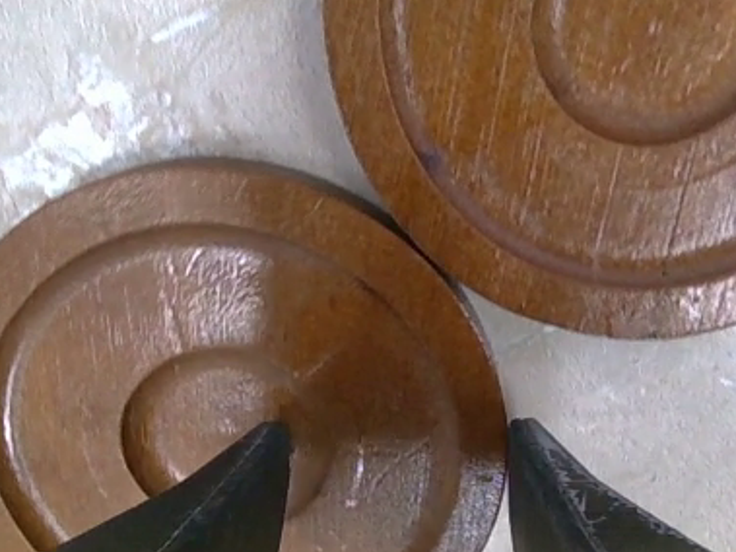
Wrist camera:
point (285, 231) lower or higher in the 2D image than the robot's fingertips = higher
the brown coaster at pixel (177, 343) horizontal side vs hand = left
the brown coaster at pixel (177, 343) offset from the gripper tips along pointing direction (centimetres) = 0.9
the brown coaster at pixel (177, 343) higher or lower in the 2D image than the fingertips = higher
